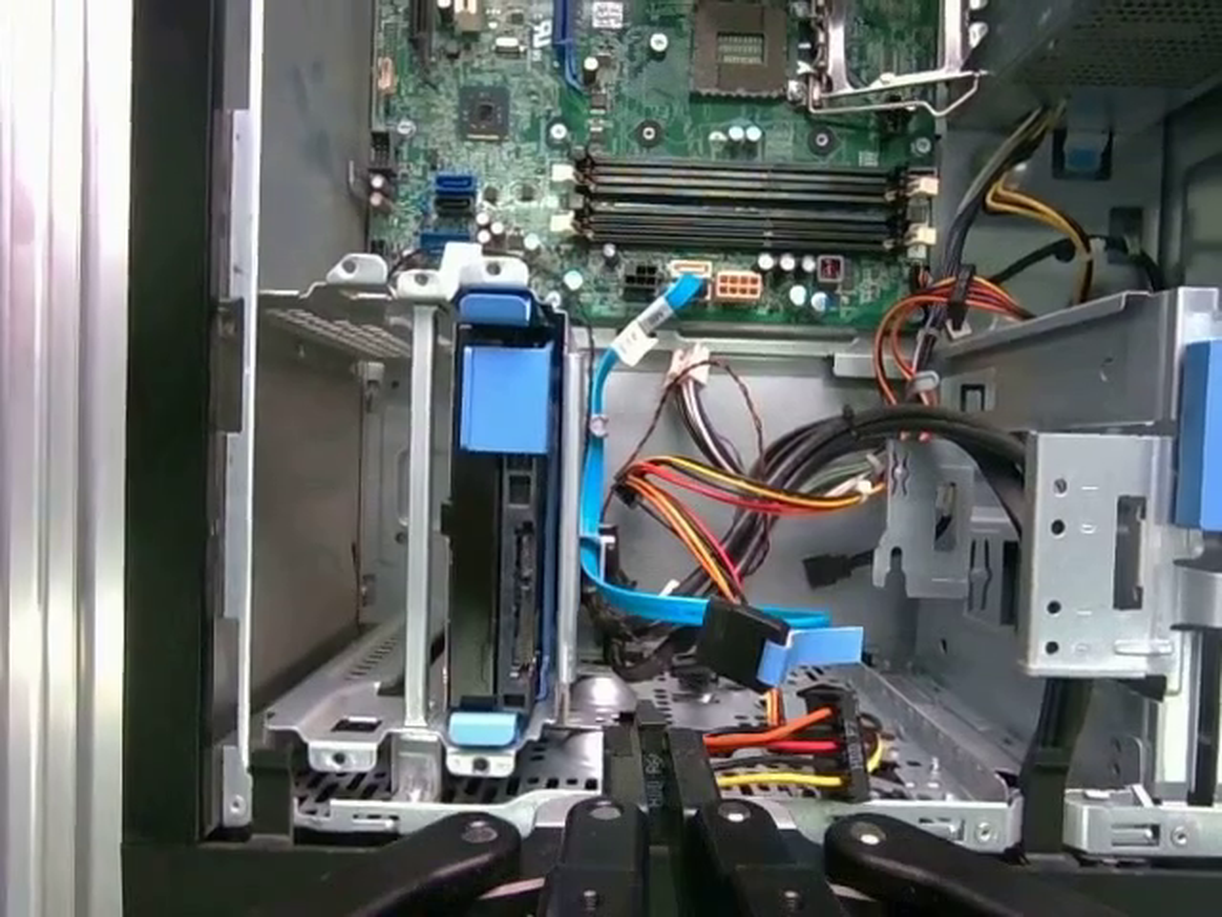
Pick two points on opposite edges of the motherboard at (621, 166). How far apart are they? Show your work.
Physical size: about 24.4 cm
Edges: (369, 166), (932, 166)
Size in pixels = 932 - 369 = 563 px
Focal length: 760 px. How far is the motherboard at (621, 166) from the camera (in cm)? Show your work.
Depth = focal length * physical size / size in pixels = 760 * 24.4 / 563 = 32.9 cm
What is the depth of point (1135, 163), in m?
0.341
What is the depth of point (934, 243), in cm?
33.5
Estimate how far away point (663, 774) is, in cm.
13.9
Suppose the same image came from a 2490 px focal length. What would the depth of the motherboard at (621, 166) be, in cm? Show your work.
Depth = focal length * physical size / size in pixels = 2490 * 24.4 / 563 = 107.9 cm
